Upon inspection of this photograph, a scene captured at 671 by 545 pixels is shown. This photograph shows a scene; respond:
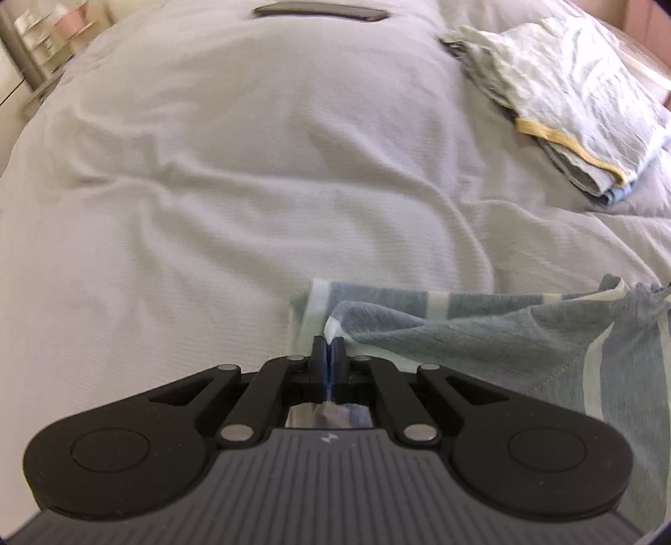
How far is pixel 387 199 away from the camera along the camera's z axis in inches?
7.93

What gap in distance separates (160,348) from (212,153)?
6.10 inches

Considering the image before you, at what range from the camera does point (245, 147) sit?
22.2cm

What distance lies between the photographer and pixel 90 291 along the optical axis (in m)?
0.210

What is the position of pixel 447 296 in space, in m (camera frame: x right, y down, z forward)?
(0.065, 0.013, 0.171)

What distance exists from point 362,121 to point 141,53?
30.6 cm

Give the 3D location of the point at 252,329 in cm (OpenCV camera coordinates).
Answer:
(-4.8, 3.3, 18.0)

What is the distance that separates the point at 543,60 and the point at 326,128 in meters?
0.267

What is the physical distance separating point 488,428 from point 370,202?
16.6cm

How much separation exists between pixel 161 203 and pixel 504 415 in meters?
0.268

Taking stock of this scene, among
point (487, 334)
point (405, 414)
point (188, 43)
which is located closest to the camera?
point (405, 414)

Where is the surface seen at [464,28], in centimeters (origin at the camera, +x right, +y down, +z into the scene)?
(14.1, -26.4, 23.8)

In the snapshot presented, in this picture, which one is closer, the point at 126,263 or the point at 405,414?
the point at 405,414

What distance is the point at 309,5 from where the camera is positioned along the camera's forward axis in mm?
261

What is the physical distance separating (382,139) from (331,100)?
0.052 metres

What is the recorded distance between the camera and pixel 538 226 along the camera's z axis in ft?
0.598

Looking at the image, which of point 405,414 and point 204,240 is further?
point 204,240

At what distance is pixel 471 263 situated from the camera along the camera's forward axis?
179mm

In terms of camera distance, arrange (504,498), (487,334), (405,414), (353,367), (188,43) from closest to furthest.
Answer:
(504,498) → (405,414) → (353,367) → (487,334) → (188,43)

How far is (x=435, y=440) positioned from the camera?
56 millimetres

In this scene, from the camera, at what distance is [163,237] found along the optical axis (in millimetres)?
217

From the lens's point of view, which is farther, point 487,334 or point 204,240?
point 204,240

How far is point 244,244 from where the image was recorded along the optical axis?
19.7 centimetres
